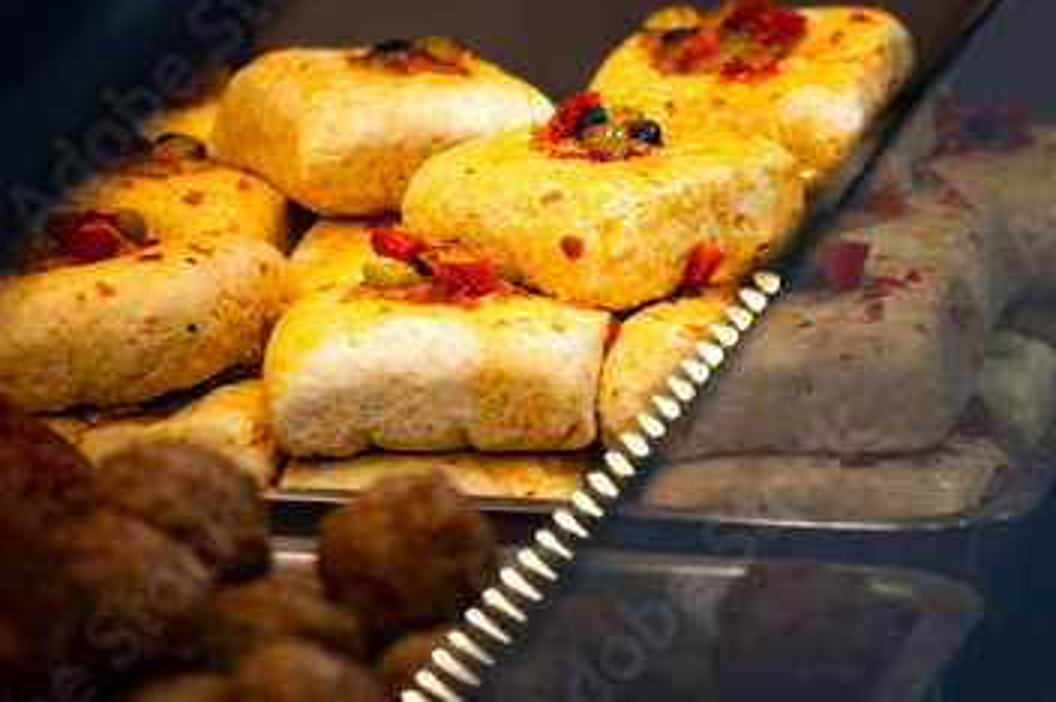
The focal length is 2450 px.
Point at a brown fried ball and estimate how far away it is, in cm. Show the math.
Position in the image: (406, 556)
Edge pixels: (322, 571), (493, 538)
Size in the image = sqrt((493 - 322)^2 + (571 - 538)^2) = 174 px
Actual size ≈ 3.7 cm
Distance from the camera = focal length * actual size / size in the image = 2450 * 3.7 / 174 = 52.1 cm
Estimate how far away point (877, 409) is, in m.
0.601
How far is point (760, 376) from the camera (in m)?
0.569
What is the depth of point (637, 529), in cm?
53.7
